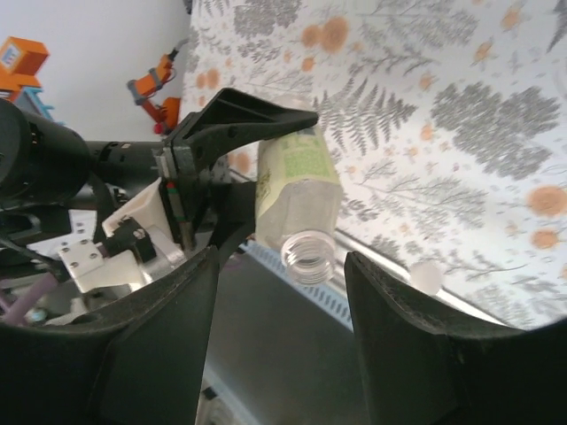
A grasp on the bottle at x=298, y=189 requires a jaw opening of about 5.5 cm.
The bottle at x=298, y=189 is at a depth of 20.3 cm.
